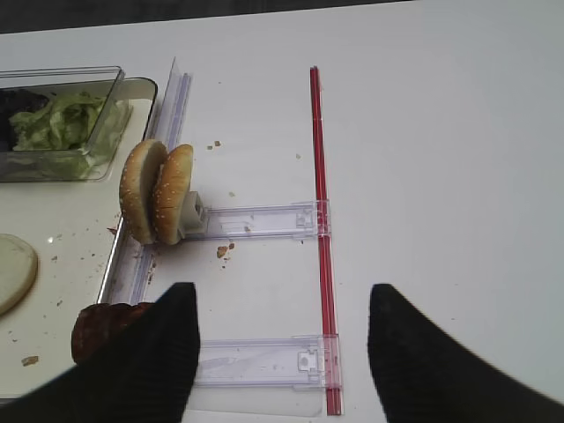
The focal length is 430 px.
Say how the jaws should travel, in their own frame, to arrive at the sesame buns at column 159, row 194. Move the gripper 95 millimetres to the left, 46 millimetres down and 213 millimetres forward.
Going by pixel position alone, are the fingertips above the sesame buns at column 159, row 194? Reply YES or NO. NO.
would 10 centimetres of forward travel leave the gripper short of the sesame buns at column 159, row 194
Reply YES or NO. YES
